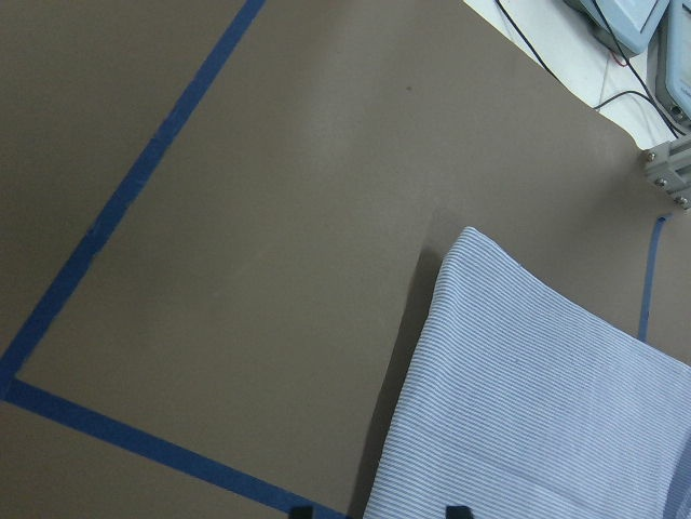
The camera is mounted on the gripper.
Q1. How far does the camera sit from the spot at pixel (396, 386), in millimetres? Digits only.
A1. 304

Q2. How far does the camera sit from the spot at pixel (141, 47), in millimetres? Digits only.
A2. 281

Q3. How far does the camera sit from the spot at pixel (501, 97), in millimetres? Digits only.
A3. 412

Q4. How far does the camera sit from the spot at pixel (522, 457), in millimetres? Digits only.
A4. 325

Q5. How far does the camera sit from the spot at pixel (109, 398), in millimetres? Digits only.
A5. 233

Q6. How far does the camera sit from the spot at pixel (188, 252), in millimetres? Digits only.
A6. 265

